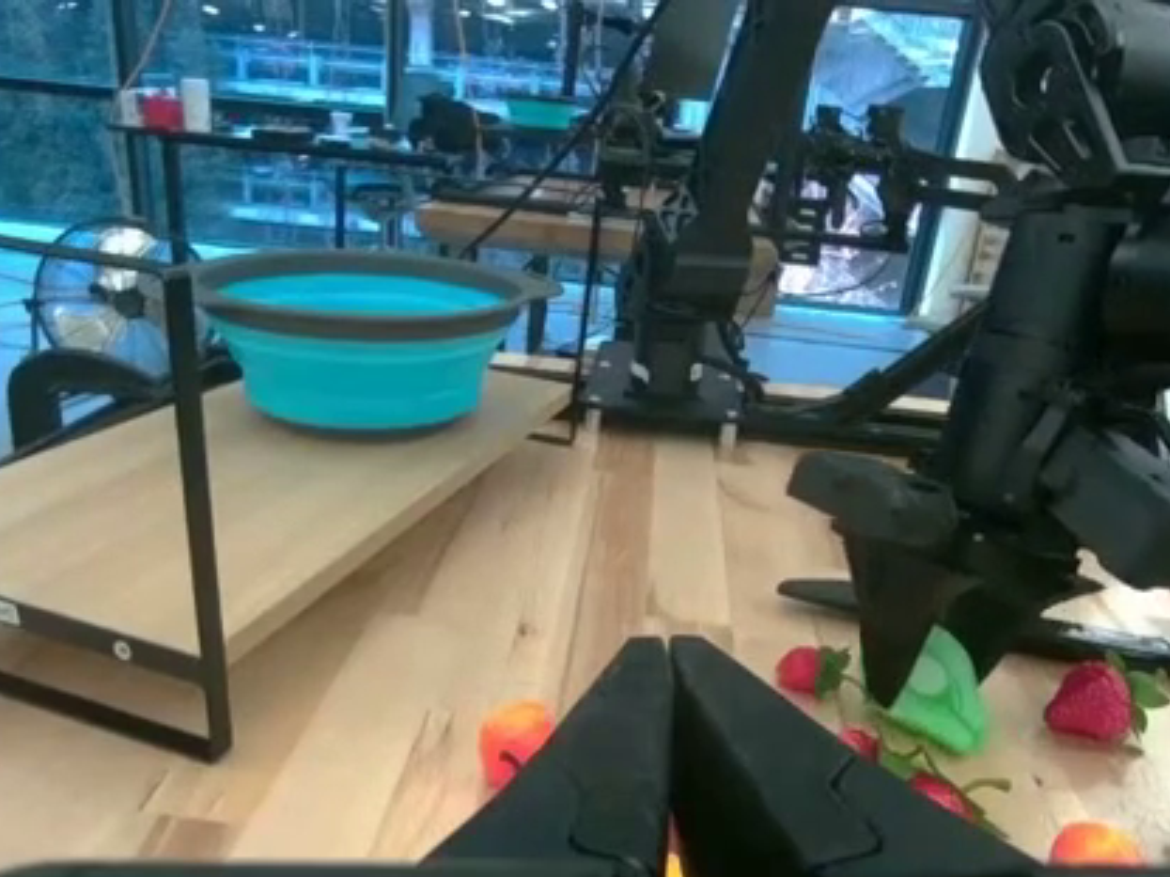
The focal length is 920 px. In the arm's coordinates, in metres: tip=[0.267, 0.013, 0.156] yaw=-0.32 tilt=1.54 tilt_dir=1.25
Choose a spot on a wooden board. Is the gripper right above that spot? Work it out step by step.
Wooden board: at (54, 534)
Going straight down, the gripper lands: below the picture
Offset right in the picture ≈ -0.242 m
Offset up in the picture ≈ 0.277 m
Picture right, in the arm's axes = (cos(yaw), sin(yaw)) = (cos(-0.32), sin(-0.32)) = (0.949, -0.315)
Picture up, in the arm's axes = (-sin(yaw), cos(yaw)) = (0.315, 0.949)
Move = offset right · picture right + offset up · picture up = -0.242 · (0.949, -0.315) + 0.277 · (0.315, 0.949) = (-0.142, 0.339) m
New position = tip + move = (0.267, 0.013) + (-0.142, 0.339) = (0.125, 0.352) m
Distance to move = √((-0.142)² + 0.339²) = 0.368 m
Lined up (within 0.02 m)? 0.368 ≥ 0.02, so no
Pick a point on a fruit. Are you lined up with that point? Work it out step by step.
Fruit: at (1092, 836)
Going straight down, the gripper lands: below the picture
Offset right in the picture ≈ 0.171 m
Offset up in the picture ≈ 0.154 m
Picture right, in the arm's axes = (cos(yaw), sin(yaw)) = (cos(-0.32), sin(-0.32)) = (0.949, -0.315)
Picture up, in the arm's axes = (-sin(yaw), cos(yaw)) = (0.315, 0.949)
Move = offset right · picture right + offset up · picture up = 0.171 · (0.949, -0.315) + 0.154 · (0.315, 0.949) = (0.211, 0.092) m
New position = tip + move = (0.267, 0.013) + (0.211, 0.092) = (0.478, 0.105) m
Distance to move = √(0.211² + 0.092²) = 0.230 m
Lined up (within 0.02 m)? 0.230 ≥ 0.02, so no
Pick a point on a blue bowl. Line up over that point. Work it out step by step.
Blue bowl: at (359, 328)
Going straight down, the gripper lands: below the picture
Offset right in the picture ≈ -0.132 m
Offset up in the picture ≈ 0.384 m
Picture right, in the arm's axes = (cos(yaw), sin(yaw)) = (cos(-0.32), sin(-0.32)) = (0.949, -0.315)
Picture up, in the arm's axes = (-sin(yaw), cos(yaw)) = (0.315, 0.949)
Move = offset right · picture right + offset up · picture up = -0.132 · (0.949, -0.315) + 0.384 · (0.315, 0.949) = (-0.004, 0.406) m
New position = tip + move = (0.267, 0.013) + (-0.004, 0.406) = (0.263, 0.419) m
Distance to move = √((-0.004)² + 0.406²) = 0.406 m
Lined up to begin with (within 0.02 m)? 0.406 ≥ 0.02, so no
